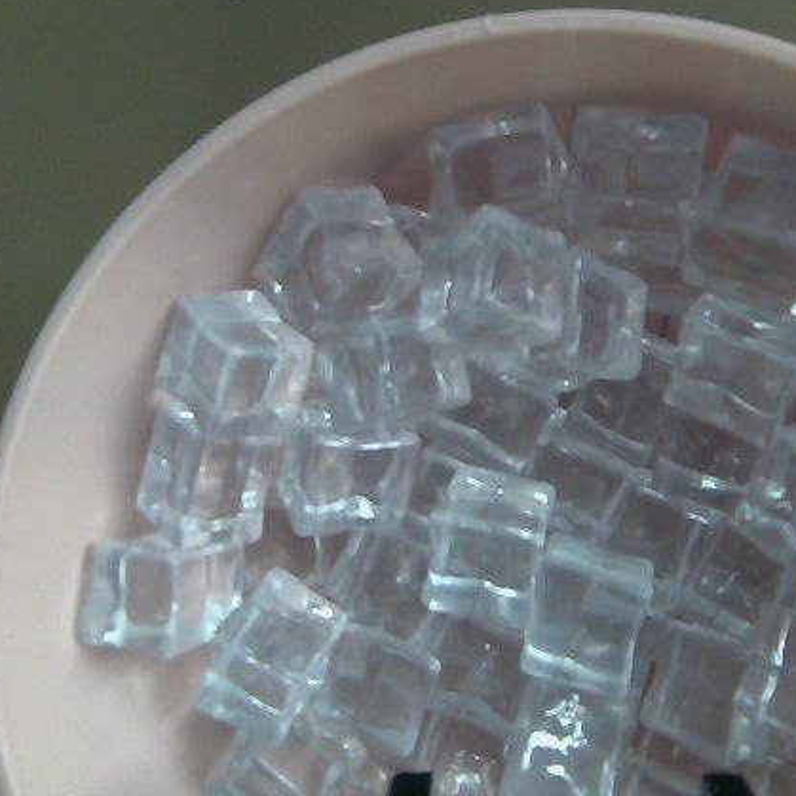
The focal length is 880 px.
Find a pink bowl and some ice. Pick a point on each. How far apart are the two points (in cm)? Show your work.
Pink bowl: pixel (80, 720), depth: about 16.7 cm
Ice: pixel (156, 597), depth: about 16.9 cm
Difference in the image plane: about 2.7 cm
Depth difference = 16.9 - 16.7 = 0.2 cm
Total distance = sqrt(difference in the image plane^2 + depth difference^2) = sqrt(2.7^2 + 0.2^2) = 2.7 cm
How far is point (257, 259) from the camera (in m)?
0.180
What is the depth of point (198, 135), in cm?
24.8
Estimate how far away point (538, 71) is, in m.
0.151
